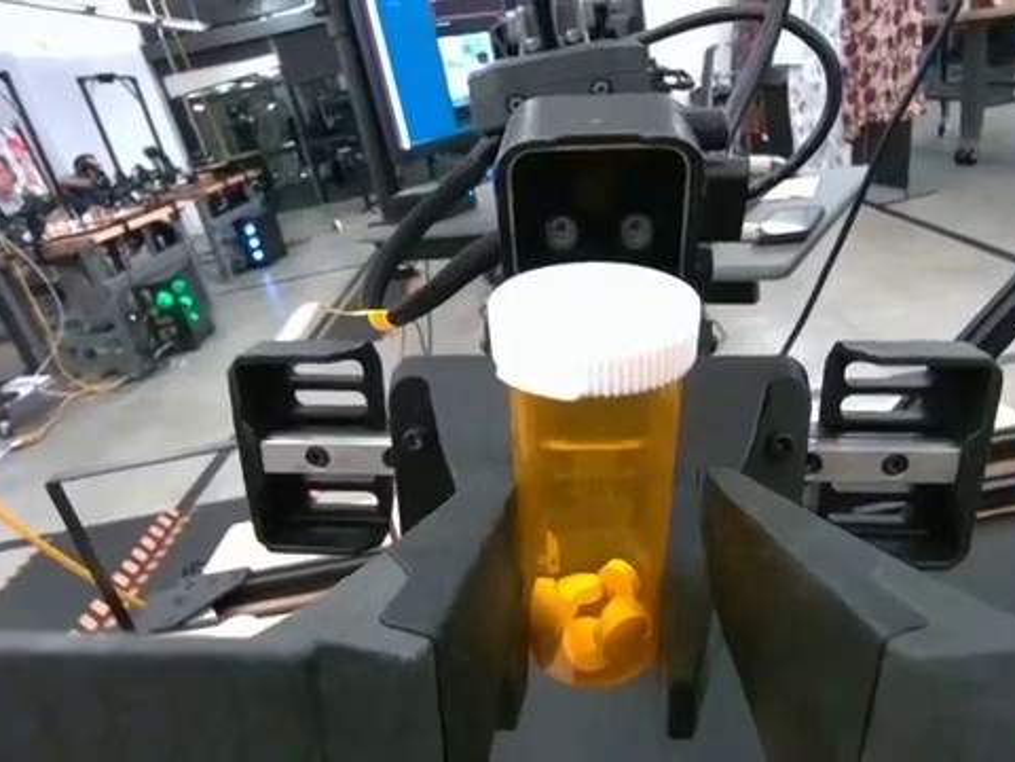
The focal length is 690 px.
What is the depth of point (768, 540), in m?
0.08
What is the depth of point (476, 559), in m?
0.07
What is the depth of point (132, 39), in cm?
485.1
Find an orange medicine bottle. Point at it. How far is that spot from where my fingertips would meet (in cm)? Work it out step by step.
Where the fingertips would meet: pixel (606, 507), depth: about 11.0 cm
Orange medicine bottle: pixel (595, 320), depth: about 8.4 cm
Forward = object depth - fingertip depth = 8.4 - 11.0 = -2.6 cm
Right of the fingertips: about -0.4 cm
Down from the fingertips: about -2.7 cm
Straight-line distance = sqrt(forward^2 + right^2 + down^2) = sqrt((-2.6)^2 + (-0.4)^2 + (-2.7)^2) = 3.8 cm
